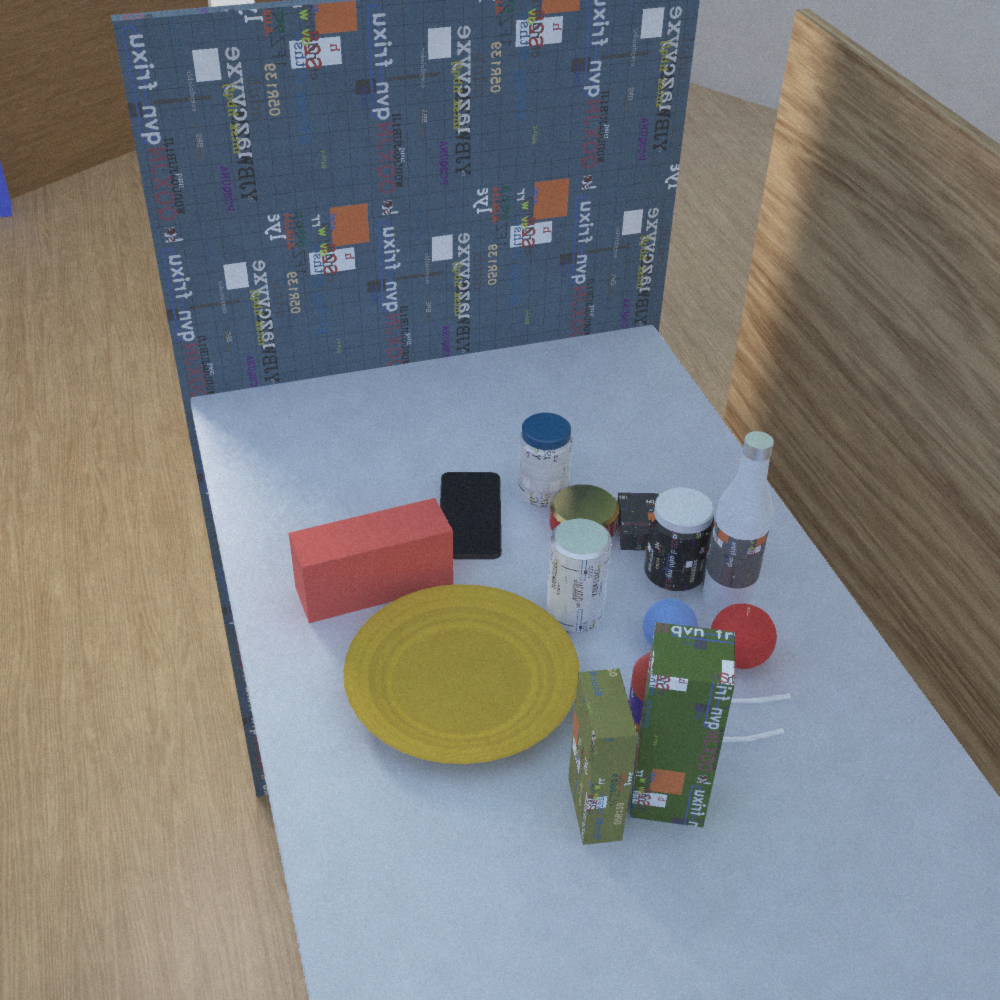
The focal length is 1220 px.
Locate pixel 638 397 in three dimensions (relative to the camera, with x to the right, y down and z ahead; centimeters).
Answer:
(19.7, -14.6, 173.4)

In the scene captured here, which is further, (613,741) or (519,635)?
(519,635)

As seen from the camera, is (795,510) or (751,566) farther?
(795,510)

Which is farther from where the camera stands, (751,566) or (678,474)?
(678,474)

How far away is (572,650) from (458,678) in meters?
0.13

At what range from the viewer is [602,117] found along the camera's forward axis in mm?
1627

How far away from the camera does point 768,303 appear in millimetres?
1855

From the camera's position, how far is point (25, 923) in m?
2.12

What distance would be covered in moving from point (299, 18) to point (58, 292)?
249.6 cm

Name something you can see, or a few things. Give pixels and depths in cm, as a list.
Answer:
- block (371, 559): 136.3 cm
- phone (473, 513): 152.6 cm

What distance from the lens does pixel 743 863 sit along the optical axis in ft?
3.82

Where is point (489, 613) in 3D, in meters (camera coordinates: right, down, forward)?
(-0.012, 0.129, 1.391)

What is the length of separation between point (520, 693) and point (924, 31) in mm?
3778

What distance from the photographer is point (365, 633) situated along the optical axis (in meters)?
1.35

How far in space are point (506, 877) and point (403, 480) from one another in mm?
594

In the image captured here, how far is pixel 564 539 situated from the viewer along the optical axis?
4.348ft

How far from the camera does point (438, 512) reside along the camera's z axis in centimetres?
140.4

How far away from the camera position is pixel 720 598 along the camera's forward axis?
4.614 feet
